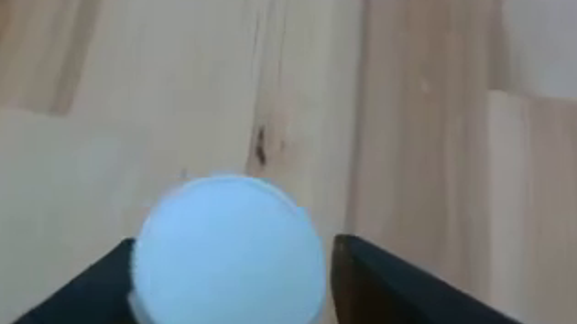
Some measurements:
Tell me the distance from the viewpoint to the small white-capped bottle at (231, 271). Report lengths in millimeters. Roughly is fine. -> 85 mm.
please estimate depth for the spot at pixel (125, 284)
Report lengths in millimeters. Roughly is fine. -> 82 mm.
Which lies at a shorter distance from the camera: the spot at pixel (76, 280) or the spot at pixel (6, 55)? -> The spot at pixel (76, 280).
Please report the distance between the lens and the spot at pixel (328, 317). Report lengths in millimeters. Roughly is fine. -> 142 mm.
Camera-to-spot at pixel (332, 54) range in millimeters? Roughly is fine. -> 173 mm.
How far off is the spot at pixel (321, 123) from whoever took this picture in millimeters? Roughly is fine. -> 163 mm.
Need depth of the spot at pixel (301, 160) from the camera. Report lengths in millimeters. Roughly is fine. -> 158 mm.
